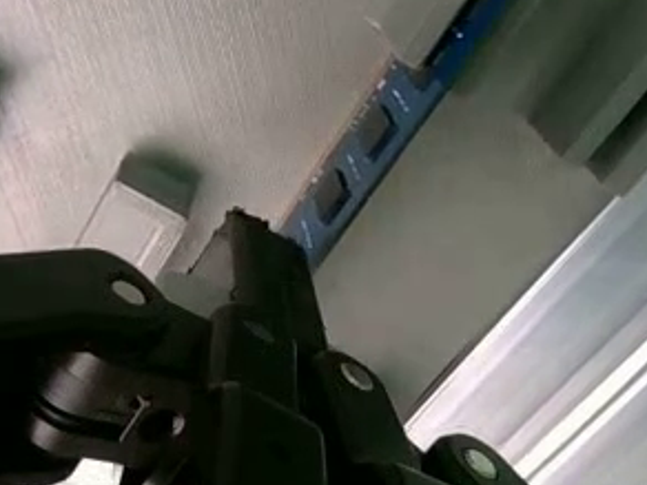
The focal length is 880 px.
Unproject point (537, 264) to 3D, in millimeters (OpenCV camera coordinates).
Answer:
(47, 5, 207)

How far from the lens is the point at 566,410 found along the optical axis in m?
0.230

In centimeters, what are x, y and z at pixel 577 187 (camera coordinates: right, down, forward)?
(5.3, -1.1, 19.8)

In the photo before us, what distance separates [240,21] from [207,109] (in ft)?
0.062

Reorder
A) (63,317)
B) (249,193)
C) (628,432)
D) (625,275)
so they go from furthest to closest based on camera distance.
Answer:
(628,432) > (625,275) > (249,193) > (63,317)

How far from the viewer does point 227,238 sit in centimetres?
15.7

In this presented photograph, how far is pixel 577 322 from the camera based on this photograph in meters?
0.218

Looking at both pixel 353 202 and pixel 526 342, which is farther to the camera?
pixel 526 342

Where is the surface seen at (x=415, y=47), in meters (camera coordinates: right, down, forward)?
(0.015, -0.033, 0.157)

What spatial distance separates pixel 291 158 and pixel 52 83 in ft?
0.170

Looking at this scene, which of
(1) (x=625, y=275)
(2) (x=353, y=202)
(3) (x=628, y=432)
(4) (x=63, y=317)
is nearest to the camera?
(4) (x=63, y=317)

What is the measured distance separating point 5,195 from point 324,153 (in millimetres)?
70

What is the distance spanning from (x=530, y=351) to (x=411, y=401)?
0.102 ft

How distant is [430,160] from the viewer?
7.58 inches

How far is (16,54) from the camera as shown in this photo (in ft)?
0.571

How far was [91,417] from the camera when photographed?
108 mm

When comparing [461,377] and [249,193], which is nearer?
[249,193]

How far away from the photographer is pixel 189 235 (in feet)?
0.637

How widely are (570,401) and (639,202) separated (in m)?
0.054

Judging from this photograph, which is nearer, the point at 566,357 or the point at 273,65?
the point at 273,65

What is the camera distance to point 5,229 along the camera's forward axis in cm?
19.0

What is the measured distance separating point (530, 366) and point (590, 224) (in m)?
0.038

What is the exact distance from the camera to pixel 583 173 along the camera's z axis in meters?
0.196
